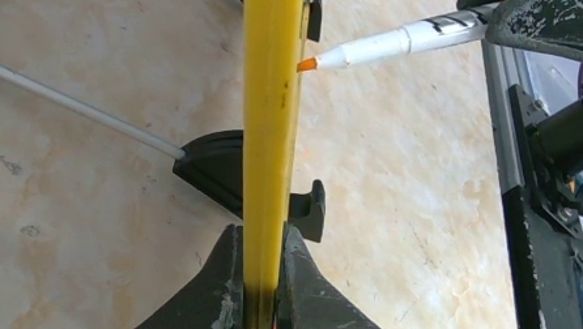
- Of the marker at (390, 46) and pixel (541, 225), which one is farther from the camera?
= pixel (541, 225)
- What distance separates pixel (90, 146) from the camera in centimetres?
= 22.1
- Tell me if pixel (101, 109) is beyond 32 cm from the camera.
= No.
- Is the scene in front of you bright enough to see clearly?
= Yes, the scene is well lit and easy to make out.
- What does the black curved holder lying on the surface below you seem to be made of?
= Probably plastic
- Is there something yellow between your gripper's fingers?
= Yes, a long yellow object runs between the fingers.
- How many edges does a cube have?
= Twelve edges
